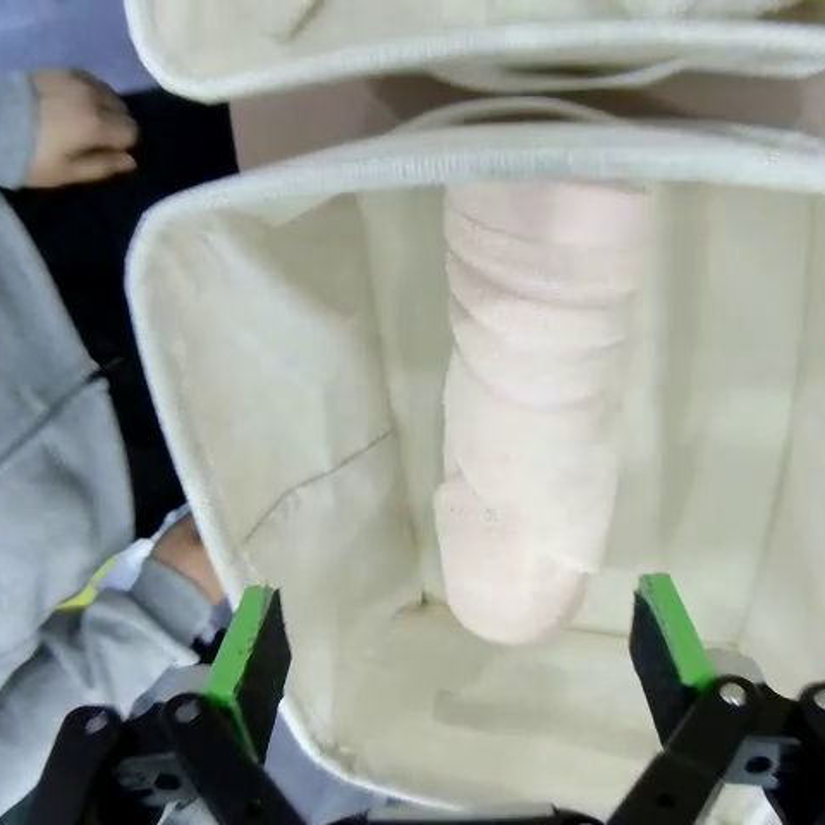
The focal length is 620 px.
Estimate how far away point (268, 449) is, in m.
0.235
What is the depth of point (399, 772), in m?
0.280
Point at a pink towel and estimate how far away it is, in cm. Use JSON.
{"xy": [547, 256], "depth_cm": 18.4}
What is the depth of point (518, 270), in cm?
18.8
